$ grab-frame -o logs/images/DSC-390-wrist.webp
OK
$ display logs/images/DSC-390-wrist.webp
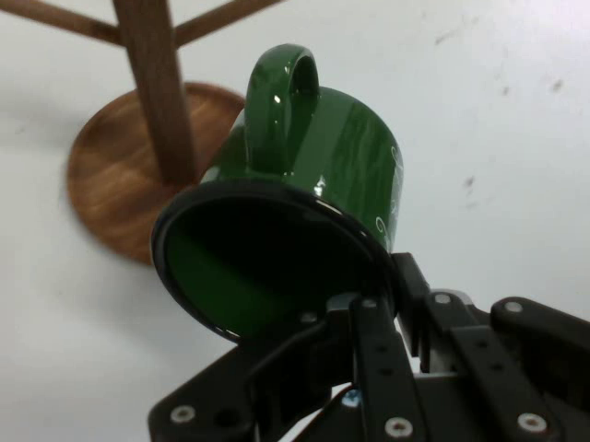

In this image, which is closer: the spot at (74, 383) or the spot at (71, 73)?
the spot at (74, 383)
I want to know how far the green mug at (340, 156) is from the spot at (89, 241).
around 0.231 m
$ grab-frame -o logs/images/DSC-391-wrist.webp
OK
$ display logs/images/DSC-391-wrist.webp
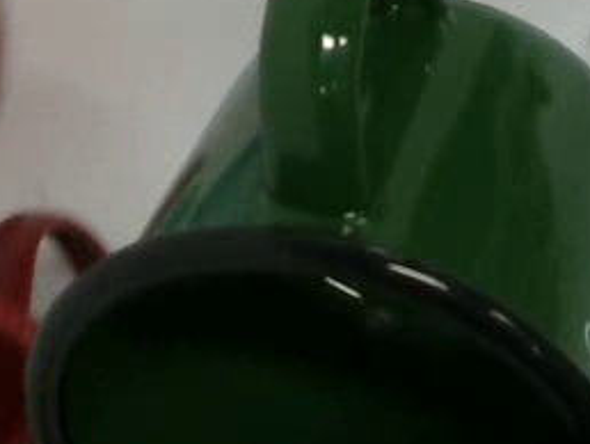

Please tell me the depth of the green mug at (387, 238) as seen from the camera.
around 0.162 m
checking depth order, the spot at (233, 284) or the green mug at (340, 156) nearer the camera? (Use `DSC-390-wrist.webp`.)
the green mug at (340, 156)
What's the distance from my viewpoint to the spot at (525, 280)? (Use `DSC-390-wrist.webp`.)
around 0.376 m
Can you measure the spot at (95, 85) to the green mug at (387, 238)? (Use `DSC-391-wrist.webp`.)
around 0.276 m
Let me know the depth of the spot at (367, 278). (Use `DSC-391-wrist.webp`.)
around 0.155 m
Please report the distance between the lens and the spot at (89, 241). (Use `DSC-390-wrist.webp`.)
around 0.357 m
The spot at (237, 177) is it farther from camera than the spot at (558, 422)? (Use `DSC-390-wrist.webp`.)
yes
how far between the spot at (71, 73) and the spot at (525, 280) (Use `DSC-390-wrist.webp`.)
around 0.351 m
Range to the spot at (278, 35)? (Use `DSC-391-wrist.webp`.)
around 0.162 m
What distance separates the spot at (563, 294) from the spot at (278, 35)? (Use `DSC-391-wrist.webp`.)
around 0.049 m
